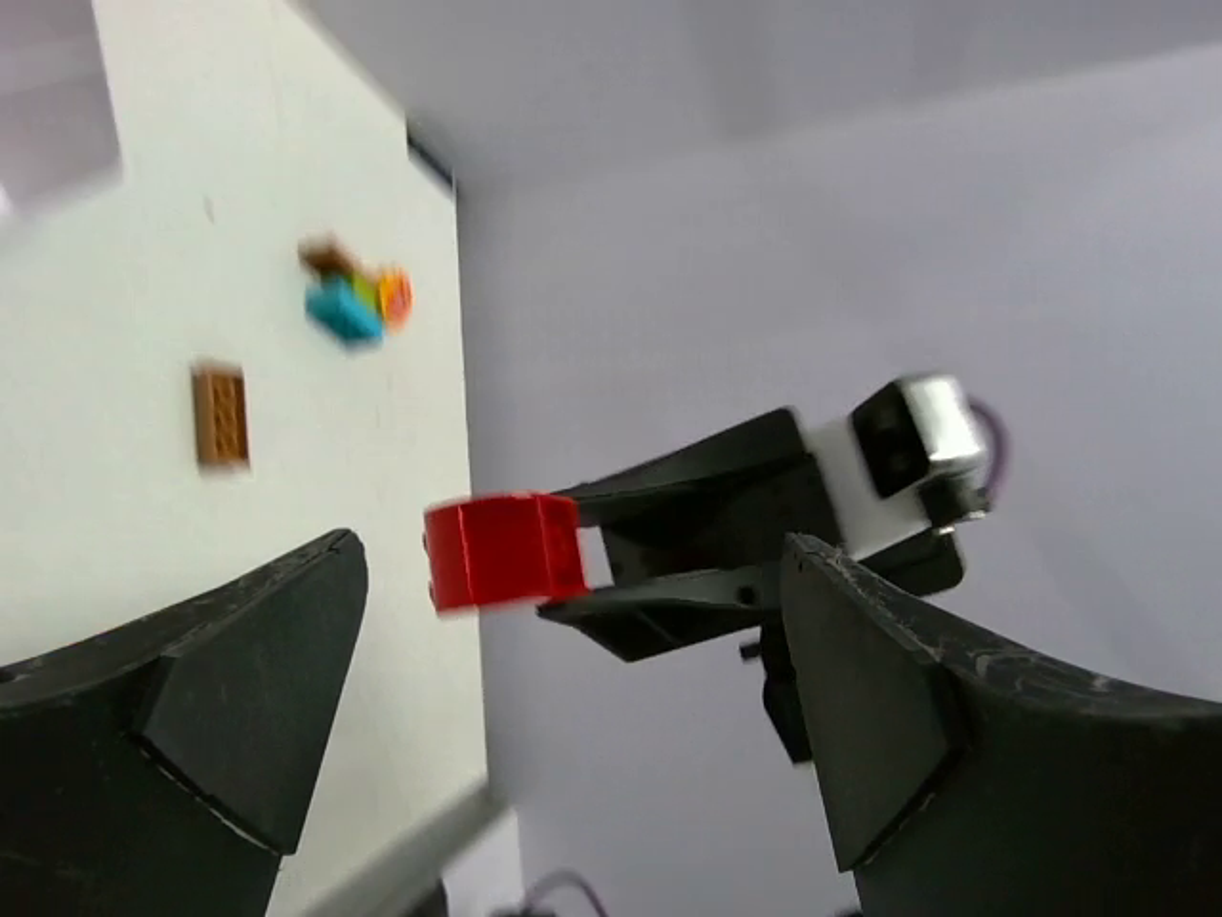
length (the brown lego at x=218, y=386) (centimeters): 6
width across the brown lego at x=218, y=386 (centimeters): 3
less depth (the brown lego at x=218, y=386 vs the blue plastic brick): brown lego
